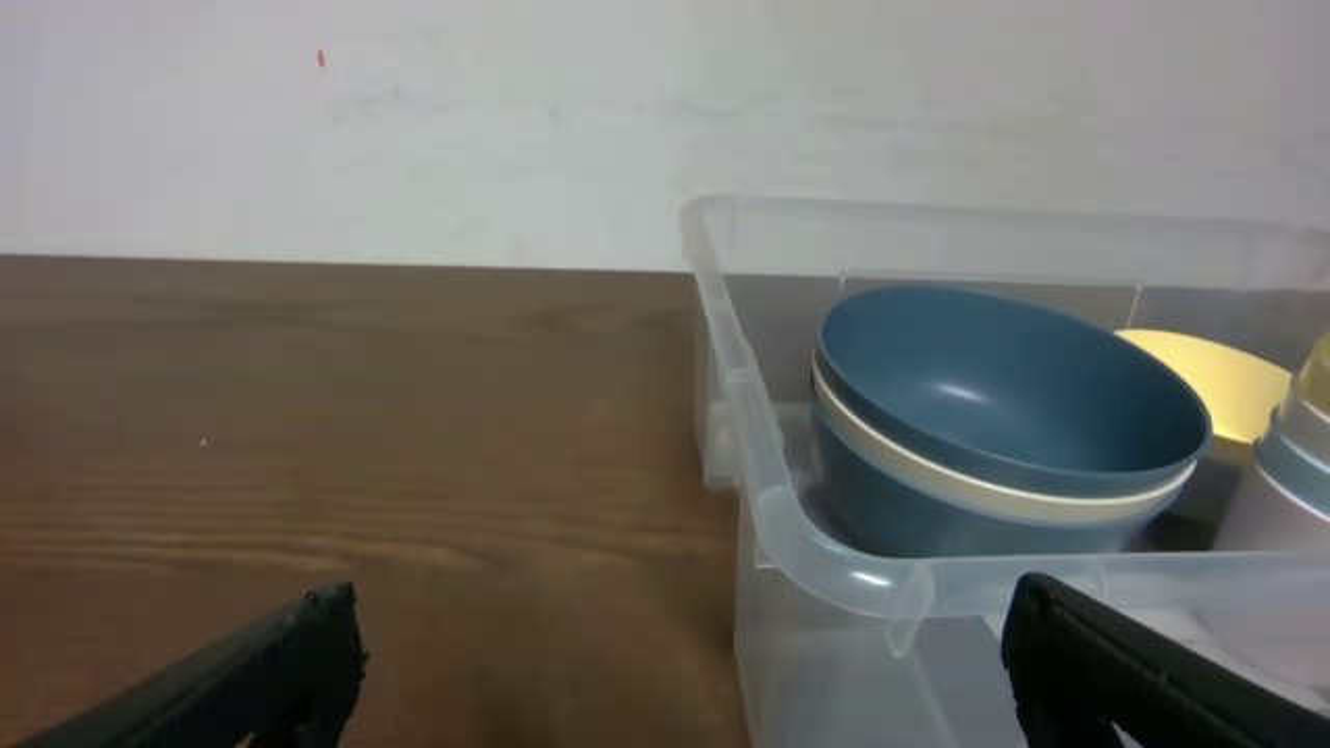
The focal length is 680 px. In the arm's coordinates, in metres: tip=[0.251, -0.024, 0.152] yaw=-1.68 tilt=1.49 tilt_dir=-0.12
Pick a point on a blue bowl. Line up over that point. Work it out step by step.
Blue bowl: at (1008, 391)
Going straight down, the gripper lands: below the picture
Offset right in the picture ≈ 0.197 m
Offset up in the picture ≈ 0.246 m
Picture right, in the arm's axes = (cos(yaw), sin(yaw)) = (cos(-1.68), sin(-1.68)) = (-0.109, -0.994)
Picture up, in the arm's axes = (-sin(yaw), cos(yaw)) = (0.994, -0.109)
Move = offset right × picture right + offset up × picture up = 0.197 × (-0.109, -0.994) + 0.246 × (0.994, -0.109) = (0.223, -0.223) m
Goal = tip + move = (0.251, -0.024) + (0.223, -0.223) = (0.474, -0.247) m
Length of the move = √(0.223² + (-0.223)²) = 0.315 m
Lined up before moving (within 0.02 m)? 0.315 ≥ 0.02, so no
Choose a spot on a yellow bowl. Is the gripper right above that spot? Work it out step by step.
Yellow bowl: at (1239, 383)
Going straight down, the gripper lands: below the picture
Offset right in the picture ≈ 0.334 m
Offset up in the picture ≈ 0.257 m
Picture right, in the arm's axes = (cos(yaw), sin(yaw)) = (cos(-1.68), sin(-1.68)) = (-0.109, -0.994)
Picture up, in the arm's axes = (-sin(yaw), cos(yaw)) = (0.994, -0.109)
Move = offset right × picture right + offset up × picture up = 0.334 × (-0.109, -0.994) + 0.257 × (0.994, -0.109) = (0.219, -0.360) m
Goal = tip + move = (0.251, -0.024) + (0.219, -0.360) = (0.470, -0.384) m
Length of the move = √(0.219² + (-0.360)²) = 0.421 m
Lined up (within 0.02 m)? 0.421 ≥ 0.02, so no
